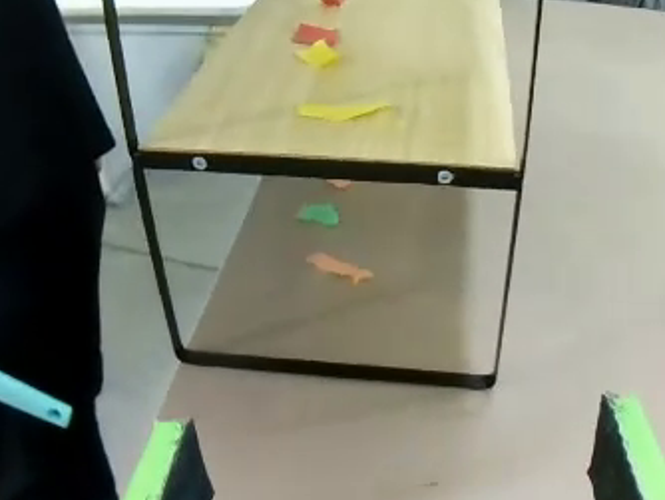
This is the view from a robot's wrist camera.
In terms of distance from the camera, by what margin does the spot at pixel x=441, y=293 exceed the spot at pixel x=311, y=156? (Unit: centimeters)
approximately 15.7 cm
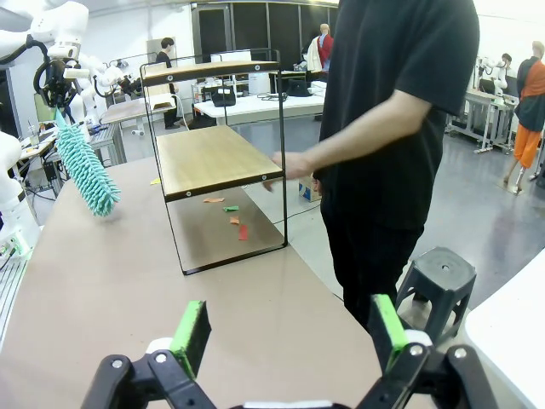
In terms of distance from the camera, by what margin does the black stool at x=438, y=272 exceed the shelf at x=209, y=158? (Unit: centimeters)
approximately 47.6 cm
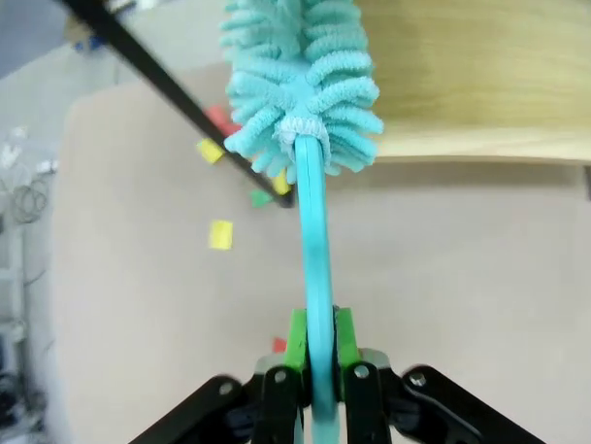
In terms of distance from the camera, by what margin does the spot at pixel x=541, y=293 exceed the spot at pixel x=316, y=321? (Unit: centimeters)
approximately 22.2 cm
